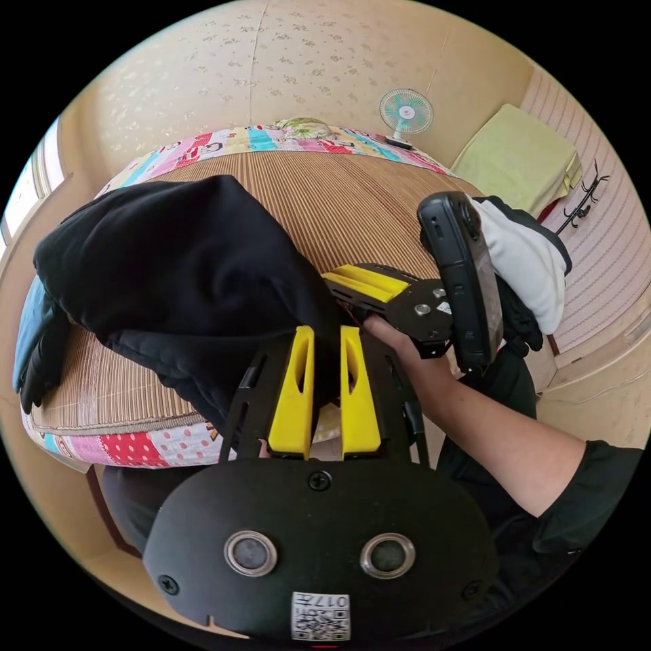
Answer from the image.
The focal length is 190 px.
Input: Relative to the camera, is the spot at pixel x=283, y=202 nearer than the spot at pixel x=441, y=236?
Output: No
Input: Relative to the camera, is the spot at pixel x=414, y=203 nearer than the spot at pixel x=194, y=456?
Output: No
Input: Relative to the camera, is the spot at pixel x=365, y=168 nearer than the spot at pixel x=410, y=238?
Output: No
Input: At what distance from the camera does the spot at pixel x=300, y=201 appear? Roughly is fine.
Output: Its depth is about 0.33 m.
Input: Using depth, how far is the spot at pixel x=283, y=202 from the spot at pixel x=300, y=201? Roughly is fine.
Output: The distance is about 0.03 m.
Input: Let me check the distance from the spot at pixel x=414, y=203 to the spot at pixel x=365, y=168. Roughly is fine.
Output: They're about 0.23 m apart.
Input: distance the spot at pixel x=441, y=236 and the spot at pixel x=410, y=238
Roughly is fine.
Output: Looks like 0.25 m.
